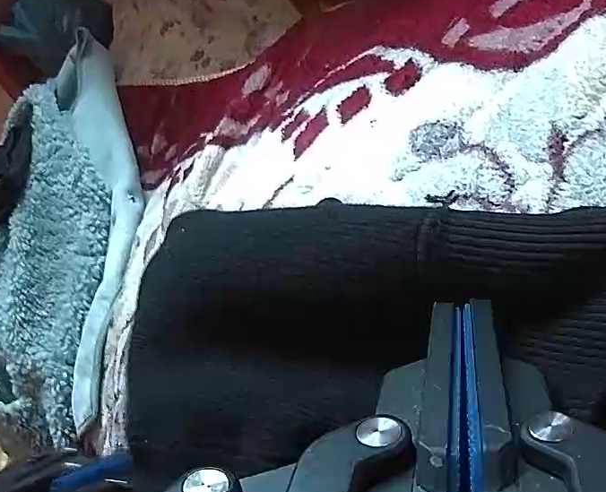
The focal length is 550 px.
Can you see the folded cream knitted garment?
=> No
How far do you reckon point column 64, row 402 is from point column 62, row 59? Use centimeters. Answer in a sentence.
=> The segment joining point column 64, row 402 and point column 62, row 59 has a length of 79.6 cm.
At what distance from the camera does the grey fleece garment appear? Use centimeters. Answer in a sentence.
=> The depth at the grey fleece garment is 57.6 cm.
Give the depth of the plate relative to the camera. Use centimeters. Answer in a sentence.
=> I don't see any plate in this image.
